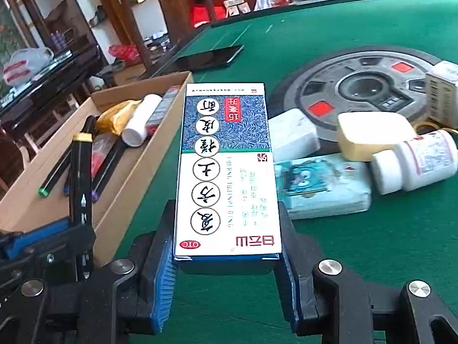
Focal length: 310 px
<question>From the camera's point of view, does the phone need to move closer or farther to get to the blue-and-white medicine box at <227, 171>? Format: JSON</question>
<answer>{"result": "closer"}</answer>
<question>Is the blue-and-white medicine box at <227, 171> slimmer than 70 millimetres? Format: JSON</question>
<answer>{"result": true}</answer>
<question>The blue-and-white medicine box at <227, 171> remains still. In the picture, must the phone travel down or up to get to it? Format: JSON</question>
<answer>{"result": "down"}</answer>
